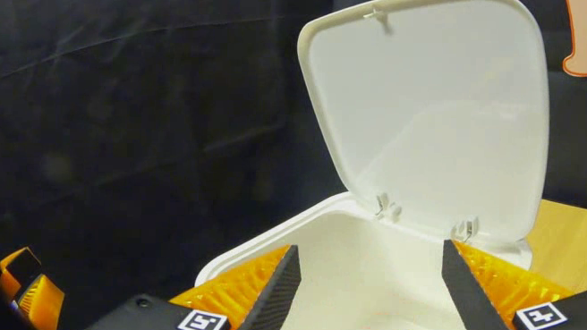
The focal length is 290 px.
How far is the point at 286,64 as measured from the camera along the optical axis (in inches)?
40.54

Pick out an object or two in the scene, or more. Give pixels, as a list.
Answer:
- lid [429,104]
- bin [335,238]

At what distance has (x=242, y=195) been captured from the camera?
108.9 centimetres

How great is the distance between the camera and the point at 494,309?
7.1 cm

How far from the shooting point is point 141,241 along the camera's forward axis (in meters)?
0.93

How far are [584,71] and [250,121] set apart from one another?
101.7 cm

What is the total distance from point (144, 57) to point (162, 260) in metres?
0.80

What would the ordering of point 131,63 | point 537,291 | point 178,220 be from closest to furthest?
point 537,291, point 131,63, point 178,220

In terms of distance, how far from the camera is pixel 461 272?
11.1 centimetres

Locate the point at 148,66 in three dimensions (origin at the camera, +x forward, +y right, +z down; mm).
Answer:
(835, -501, -347)

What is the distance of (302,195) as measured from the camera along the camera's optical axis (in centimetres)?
116.4

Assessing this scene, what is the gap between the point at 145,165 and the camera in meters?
0.90

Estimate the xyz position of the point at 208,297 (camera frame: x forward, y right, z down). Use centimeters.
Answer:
(10.3, -3.7, 5.9)

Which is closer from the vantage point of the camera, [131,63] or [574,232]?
[574,232]

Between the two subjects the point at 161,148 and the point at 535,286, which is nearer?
the point at 535,286

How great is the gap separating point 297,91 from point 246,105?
20.3 cm

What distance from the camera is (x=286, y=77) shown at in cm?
104.4

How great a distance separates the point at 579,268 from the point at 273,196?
1.02 m
